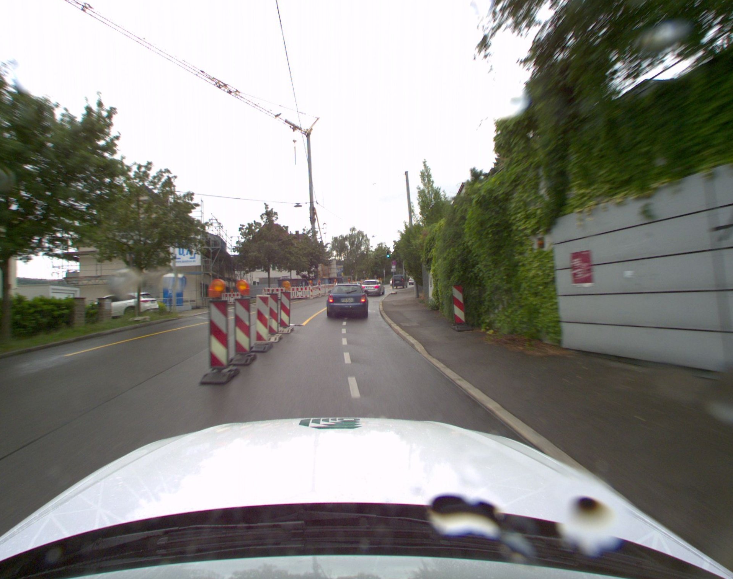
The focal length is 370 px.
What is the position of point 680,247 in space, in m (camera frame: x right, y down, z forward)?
(3.92, -0.55, 5.19)

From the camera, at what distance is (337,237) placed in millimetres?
75435

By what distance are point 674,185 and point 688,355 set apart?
6.99ft

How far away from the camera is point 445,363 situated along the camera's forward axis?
22.3 ft

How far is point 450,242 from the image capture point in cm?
1108

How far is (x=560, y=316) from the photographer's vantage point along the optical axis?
23.9 feet

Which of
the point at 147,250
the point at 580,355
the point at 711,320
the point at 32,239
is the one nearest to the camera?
the point at 711,320

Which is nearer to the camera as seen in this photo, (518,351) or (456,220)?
(518,351)

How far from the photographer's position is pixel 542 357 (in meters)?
6.78

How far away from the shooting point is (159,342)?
944 centimetres

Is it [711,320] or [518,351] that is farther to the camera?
[518,351]

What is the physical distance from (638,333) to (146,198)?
54.9ft

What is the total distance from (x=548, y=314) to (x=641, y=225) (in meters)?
2.31

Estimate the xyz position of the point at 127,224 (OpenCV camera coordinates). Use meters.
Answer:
(-9.50, -2.55, 13.62)

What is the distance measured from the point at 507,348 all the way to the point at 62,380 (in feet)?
26.0

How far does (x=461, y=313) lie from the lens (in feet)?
34.7

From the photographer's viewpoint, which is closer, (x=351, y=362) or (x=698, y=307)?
(x=698, y=307)

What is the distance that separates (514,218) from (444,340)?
3.09 meters

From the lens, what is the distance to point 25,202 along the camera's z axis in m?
8.94

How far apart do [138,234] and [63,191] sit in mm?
6082

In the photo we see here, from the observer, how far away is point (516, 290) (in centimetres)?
848

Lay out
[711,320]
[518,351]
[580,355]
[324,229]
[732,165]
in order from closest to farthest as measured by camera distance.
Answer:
[732,165], [711,320], [580,355], [518,351], [324,229]

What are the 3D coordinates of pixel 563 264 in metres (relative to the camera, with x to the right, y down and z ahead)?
(3.48, -0.46, 7.15)
